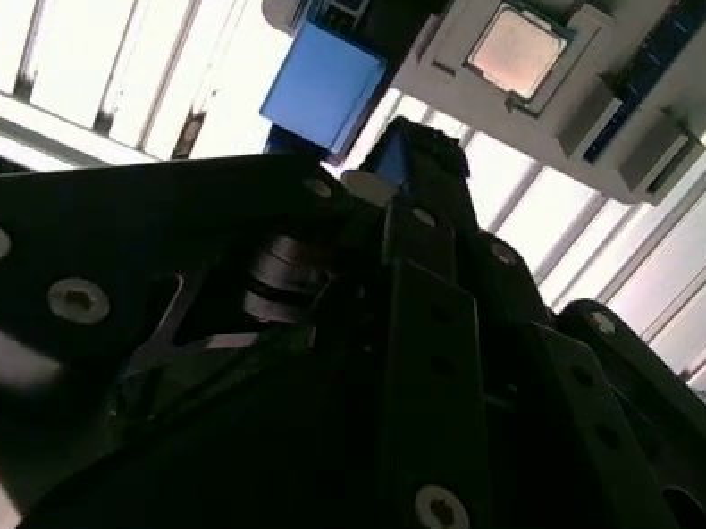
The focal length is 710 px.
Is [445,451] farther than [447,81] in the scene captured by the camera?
No

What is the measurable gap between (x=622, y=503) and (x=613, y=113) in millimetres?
254

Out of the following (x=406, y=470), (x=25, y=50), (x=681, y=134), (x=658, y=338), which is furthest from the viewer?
(x=658, y=338)

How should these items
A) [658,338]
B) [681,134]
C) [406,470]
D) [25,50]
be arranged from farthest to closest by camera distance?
[658,338] → [25,50] → [681,134] → [406,470]

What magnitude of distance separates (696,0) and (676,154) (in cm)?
6.9

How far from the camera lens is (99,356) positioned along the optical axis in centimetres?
7.0

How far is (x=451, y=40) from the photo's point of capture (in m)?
0.296

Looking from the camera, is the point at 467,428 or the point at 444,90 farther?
the point at 444,90

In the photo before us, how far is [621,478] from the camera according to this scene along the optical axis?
0.258ft

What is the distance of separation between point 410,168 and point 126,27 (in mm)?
231

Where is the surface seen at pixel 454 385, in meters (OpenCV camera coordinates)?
(0.012, 0.014, 0.082)

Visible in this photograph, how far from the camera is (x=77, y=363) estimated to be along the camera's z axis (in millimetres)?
69

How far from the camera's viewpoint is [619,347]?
114 mm

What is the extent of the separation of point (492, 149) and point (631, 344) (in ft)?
0.788

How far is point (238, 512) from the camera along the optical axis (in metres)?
0.066

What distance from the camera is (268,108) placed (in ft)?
0.545

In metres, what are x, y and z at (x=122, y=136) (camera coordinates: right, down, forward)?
(-0.114, -0.064, 0.350)

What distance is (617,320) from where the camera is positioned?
12.3 cm

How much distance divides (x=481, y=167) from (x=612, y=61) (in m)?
0.080

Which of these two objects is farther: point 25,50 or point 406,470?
point 25,50

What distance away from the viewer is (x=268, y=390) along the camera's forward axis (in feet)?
0.263

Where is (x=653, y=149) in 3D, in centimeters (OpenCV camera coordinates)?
(13.6, -5.2, 31.5)

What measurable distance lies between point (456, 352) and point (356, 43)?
9.2 cm
